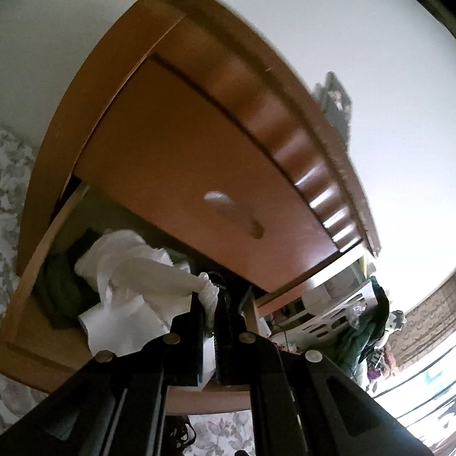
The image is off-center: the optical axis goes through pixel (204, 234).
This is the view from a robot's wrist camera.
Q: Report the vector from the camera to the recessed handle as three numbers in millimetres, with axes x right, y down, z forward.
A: (29, -36, 246)
